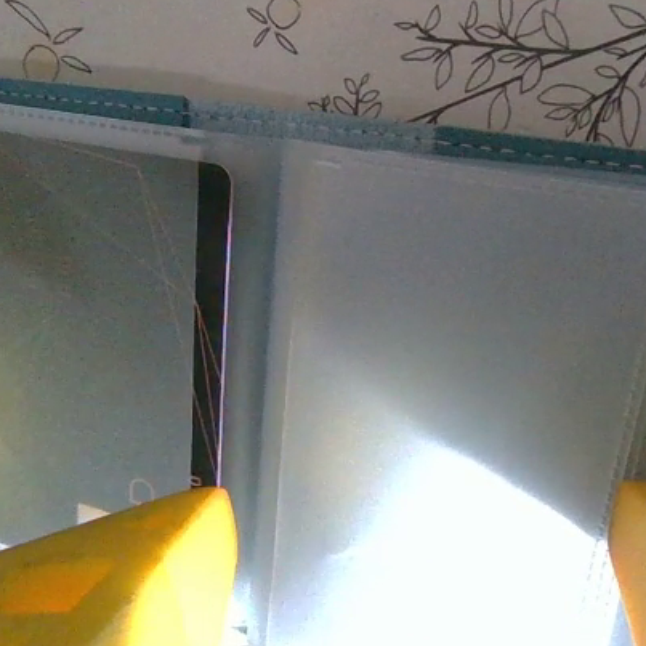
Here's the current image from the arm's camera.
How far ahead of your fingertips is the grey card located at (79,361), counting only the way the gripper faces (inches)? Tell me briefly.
1.1 inches.
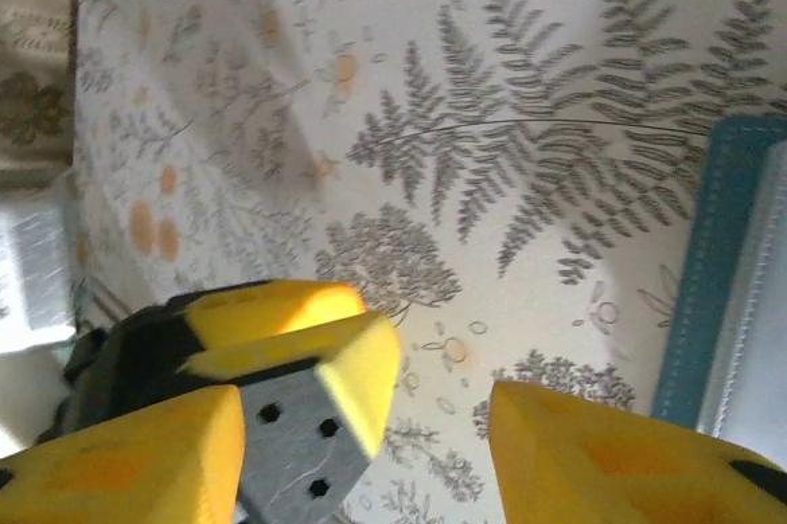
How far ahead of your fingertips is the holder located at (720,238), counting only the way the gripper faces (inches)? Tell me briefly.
1.6 inches.
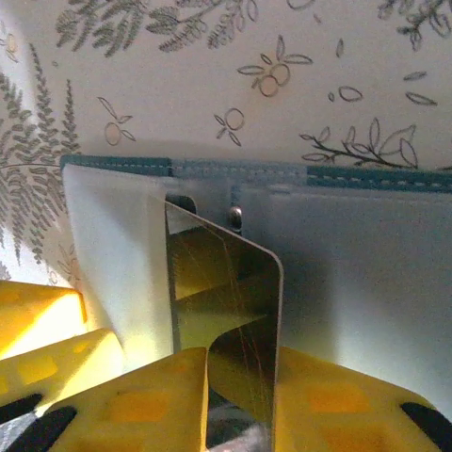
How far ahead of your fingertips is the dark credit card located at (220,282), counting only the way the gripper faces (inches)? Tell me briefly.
0.5 inches.
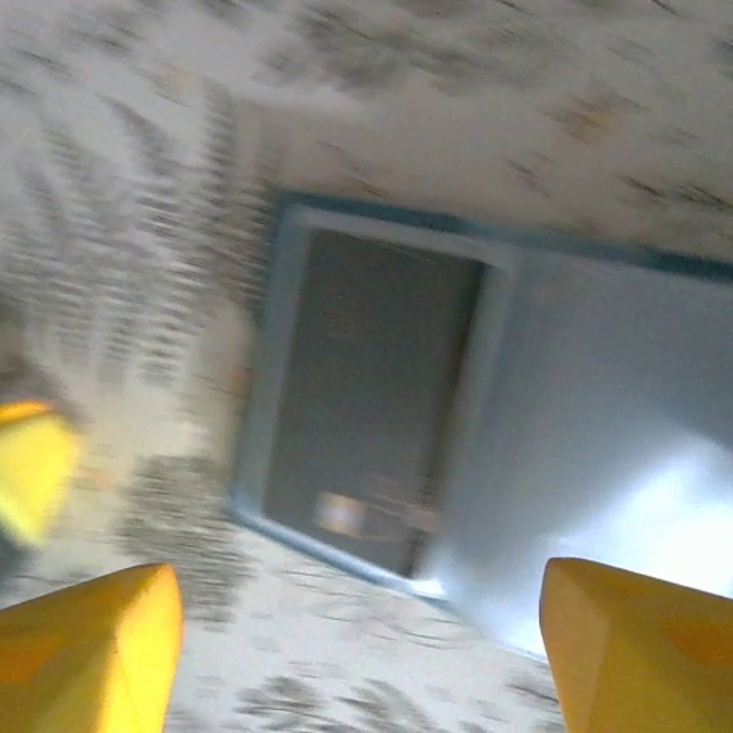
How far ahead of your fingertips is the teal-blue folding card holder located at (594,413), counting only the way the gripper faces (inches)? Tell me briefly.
1.9 inches.
